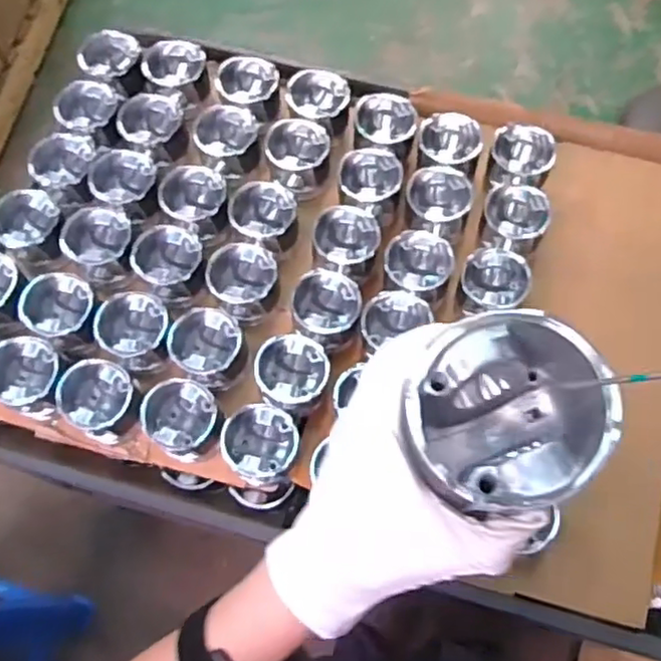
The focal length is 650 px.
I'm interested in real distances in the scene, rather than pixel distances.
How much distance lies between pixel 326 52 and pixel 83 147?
112.3cm

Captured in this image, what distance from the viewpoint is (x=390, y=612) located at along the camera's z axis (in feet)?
3.964

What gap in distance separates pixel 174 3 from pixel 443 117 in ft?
5.202

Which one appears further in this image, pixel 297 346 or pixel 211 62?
pixel 211 62

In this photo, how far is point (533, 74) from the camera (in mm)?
1980

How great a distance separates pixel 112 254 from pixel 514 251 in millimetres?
564

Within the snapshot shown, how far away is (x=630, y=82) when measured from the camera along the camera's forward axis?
2.096 meters

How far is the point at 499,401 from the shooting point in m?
0.328

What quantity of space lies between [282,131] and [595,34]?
60.69 inches

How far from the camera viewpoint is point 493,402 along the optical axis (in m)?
0.327

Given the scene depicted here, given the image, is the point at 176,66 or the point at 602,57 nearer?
the point at 176,66

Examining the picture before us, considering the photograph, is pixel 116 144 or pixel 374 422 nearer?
pixel 374 422

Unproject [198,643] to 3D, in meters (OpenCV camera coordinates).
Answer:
(-0.070, 0.166, 0.335)

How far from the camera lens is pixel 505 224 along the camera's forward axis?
3.042 ft

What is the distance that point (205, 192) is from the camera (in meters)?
1.005

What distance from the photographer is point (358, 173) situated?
38.75 inches

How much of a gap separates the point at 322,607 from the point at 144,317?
2.176 ft

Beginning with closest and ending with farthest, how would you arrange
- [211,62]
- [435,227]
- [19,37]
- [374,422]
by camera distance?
[374,422]
[435,227]
[211,62]
[19,37]

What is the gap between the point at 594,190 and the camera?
101.6 cm

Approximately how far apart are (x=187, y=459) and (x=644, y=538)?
0.605m

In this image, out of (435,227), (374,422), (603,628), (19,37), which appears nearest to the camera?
(374,422)

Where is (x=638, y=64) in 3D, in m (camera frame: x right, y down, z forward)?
(0.978, -0.837, 2.084)

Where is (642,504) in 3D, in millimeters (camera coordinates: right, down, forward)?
(400, 224, 799)
